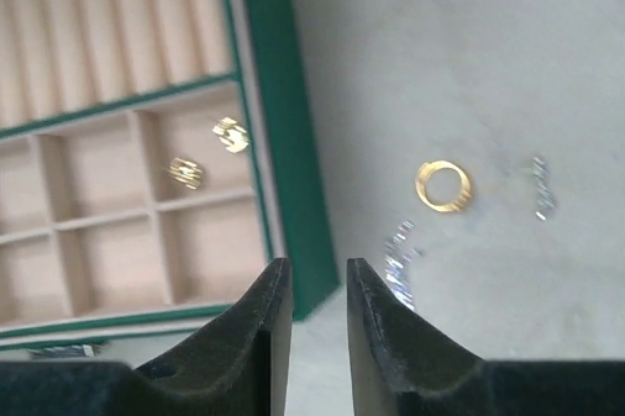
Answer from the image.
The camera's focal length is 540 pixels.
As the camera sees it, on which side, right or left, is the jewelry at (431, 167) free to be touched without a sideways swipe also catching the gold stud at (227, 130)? Right.
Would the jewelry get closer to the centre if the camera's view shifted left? No.
